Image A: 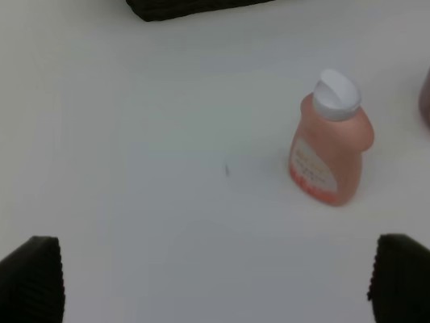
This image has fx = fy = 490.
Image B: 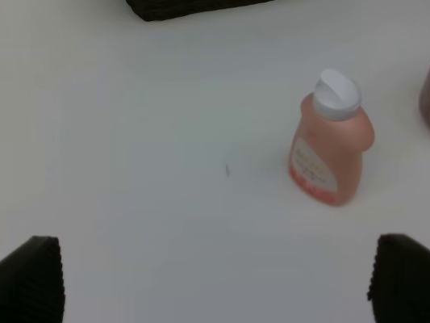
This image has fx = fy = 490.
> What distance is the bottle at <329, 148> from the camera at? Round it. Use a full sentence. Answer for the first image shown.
The range from the camera to the bottle at <329, 148> is 32 cm.
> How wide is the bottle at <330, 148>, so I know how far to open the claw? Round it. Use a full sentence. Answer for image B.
Width-wise, the bottle at <330, 148> comes in at 5 cm.
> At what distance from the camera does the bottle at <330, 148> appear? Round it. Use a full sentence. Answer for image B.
The bottle at <330, 148> sits 32 cm from the camera.
